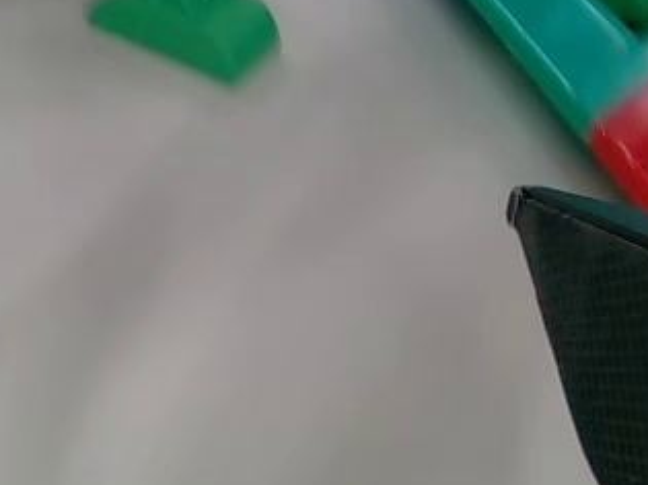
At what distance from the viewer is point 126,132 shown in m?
0.237

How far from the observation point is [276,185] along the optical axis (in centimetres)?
23.1

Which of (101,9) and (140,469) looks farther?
(101,9)

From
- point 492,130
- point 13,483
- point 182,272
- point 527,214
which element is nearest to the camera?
point 527,214

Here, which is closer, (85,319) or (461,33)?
(85,319)

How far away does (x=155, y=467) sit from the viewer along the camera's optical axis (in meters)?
0.167

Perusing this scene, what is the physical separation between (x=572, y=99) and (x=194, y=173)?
0.352ft

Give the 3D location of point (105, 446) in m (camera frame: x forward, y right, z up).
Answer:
(0.168, -0.045, -0.042)

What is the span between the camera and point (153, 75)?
0.846ft

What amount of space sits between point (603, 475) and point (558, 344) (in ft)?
0.050

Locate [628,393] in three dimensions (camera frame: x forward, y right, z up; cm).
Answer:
(8.5, 2.9, -1.4)

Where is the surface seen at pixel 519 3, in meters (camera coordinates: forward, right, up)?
(0.259, 0.061, 0.075)

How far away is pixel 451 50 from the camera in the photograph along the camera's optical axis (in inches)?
11.49

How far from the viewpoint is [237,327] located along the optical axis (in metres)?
0.194

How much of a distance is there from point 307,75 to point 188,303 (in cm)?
10.6

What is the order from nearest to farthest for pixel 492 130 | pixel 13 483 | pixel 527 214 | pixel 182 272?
pixel 527 214 < pixel 13 483 < pixel 182 272 < pixel 492 130

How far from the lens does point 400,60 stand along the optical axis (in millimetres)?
283

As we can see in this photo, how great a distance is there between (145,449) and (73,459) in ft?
0.048

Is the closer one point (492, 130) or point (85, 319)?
point (85, 319)

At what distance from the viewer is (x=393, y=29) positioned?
0.296 meters

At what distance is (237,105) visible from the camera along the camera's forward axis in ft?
0.833

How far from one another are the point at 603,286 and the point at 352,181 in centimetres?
15.0

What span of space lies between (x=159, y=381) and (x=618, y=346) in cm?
11.6
